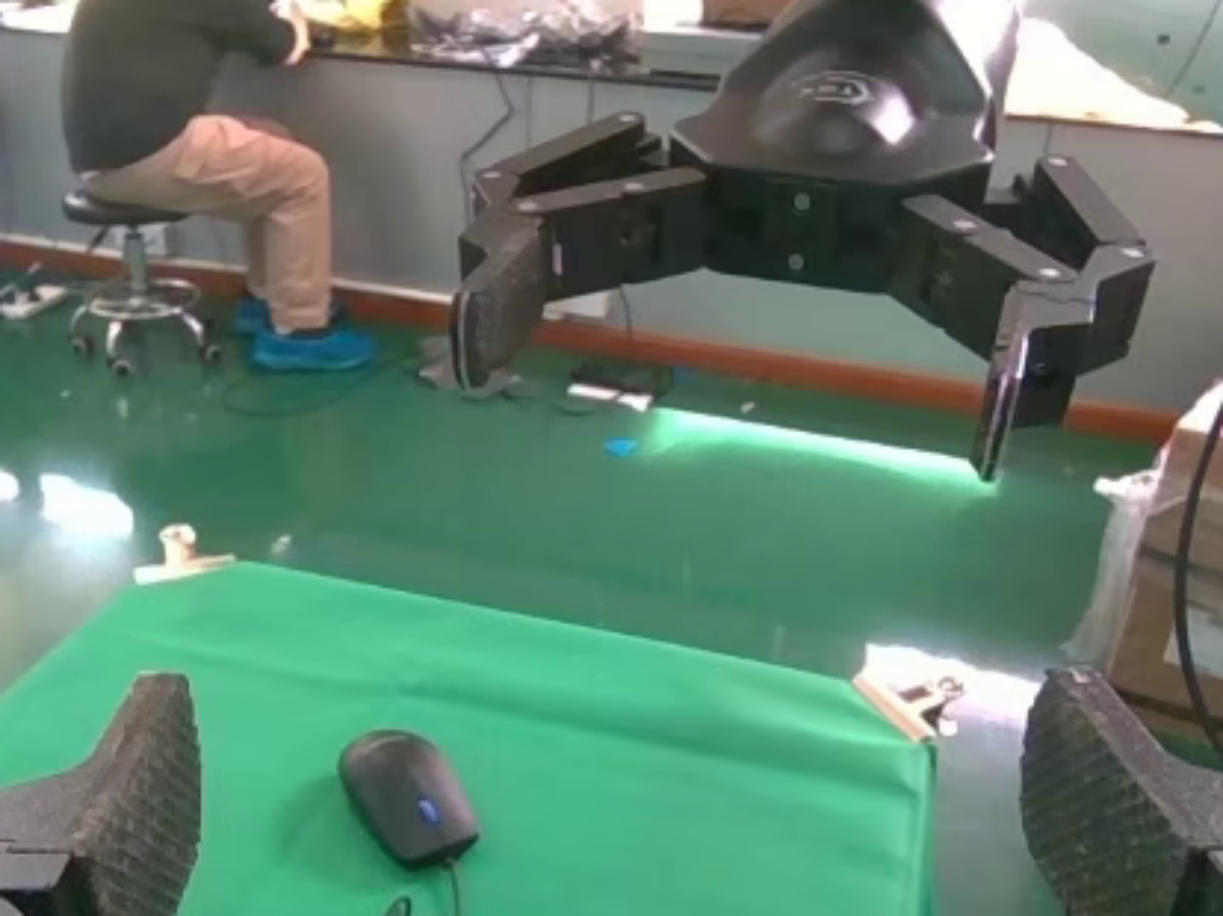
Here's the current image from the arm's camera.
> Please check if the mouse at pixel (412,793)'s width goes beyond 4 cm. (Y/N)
Y
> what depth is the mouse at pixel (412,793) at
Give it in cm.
70.6
